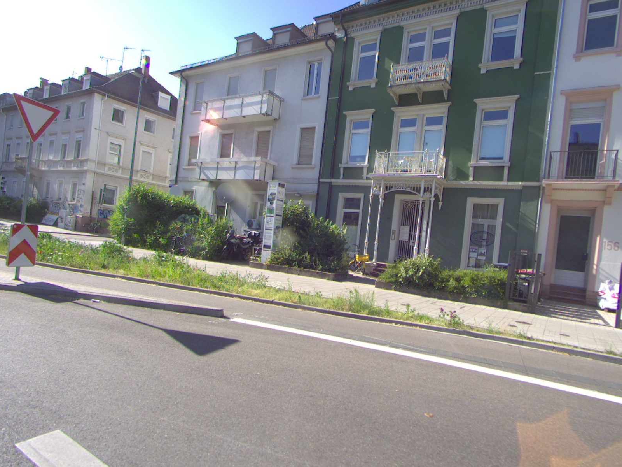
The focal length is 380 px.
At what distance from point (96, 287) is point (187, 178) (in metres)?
18.8

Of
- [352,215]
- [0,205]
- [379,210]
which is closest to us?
[379,210]

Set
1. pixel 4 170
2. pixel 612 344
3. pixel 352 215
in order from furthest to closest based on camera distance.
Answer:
pixel 4 170, pixel 352 215, pixel 612 344

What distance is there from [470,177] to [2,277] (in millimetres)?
15105

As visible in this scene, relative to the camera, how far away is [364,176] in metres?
18.4

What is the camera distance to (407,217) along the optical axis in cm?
1766

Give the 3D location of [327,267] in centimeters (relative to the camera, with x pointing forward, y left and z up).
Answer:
(1422, -64, -122)

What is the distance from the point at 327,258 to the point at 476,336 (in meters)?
8.68

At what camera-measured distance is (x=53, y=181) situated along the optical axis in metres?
37.2

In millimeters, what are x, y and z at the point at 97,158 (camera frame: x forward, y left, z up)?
(34282, 18376, 6250)

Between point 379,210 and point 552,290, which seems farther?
point 379,210

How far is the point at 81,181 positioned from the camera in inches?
1348

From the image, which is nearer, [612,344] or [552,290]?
[612,344]

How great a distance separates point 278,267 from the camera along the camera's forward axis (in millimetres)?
14929

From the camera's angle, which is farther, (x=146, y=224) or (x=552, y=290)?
(x=146, y=224)

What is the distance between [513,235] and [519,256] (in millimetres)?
2924

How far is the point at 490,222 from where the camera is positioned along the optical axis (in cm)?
1563

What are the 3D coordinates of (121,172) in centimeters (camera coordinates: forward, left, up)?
(3589, 1715, 529)

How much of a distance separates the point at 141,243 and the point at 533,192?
59.0 feet

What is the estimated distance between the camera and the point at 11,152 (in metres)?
43.3

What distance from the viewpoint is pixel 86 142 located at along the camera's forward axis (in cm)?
3410

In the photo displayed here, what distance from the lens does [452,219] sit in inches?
626

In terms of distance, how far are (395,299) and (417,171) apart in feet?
25.3
